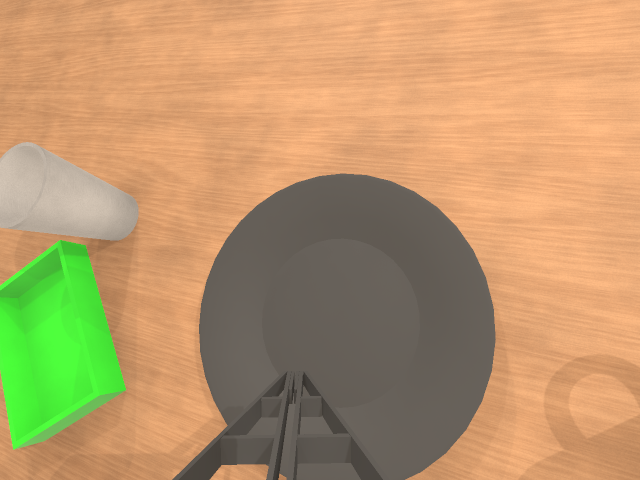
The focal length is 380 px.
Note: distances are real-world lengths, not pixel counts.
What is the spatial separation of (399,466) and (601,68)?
284mm

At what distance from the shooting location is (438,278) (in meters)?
0.248

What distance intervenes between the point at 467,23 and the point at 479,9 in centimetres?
1.3

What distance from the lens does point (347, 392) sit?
0.855 ft

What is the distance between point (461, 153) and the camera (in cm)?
27.1

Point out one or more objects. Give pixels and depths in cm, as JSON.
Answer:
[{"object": "plate", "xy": [352, 319], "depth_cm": 27.0}, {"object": "cup", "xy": [60, 197], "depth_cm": 28.7}, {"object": "tray", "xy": [54, 345], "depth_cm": 36.5}]

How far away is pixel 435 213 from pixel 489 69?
12.0cm

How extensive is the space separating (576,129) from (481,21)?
11.0 centimetres

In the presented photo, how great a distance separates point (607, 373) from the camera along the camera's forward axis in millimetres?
217

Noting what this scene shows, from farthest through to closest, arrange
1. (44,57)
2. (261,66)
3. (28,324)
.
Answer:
(44,57), (28,324), (261,66)

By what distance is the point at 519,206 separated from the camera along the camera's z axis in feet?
0.824

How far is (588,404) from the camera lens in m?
0.217

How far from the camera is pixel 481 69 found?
0.279m

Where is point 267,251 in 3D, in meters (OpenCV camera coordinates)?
(-0.041, 0.009, 0.298)

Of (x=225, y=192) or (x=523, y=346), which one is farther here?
(x=225, y=192)

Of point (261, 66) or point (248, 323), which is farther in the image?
point (261, 66)

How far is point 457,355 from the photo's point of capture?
233mm

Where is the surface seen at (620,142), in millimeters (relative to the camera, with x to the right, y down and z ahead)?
(188, -61, 239)
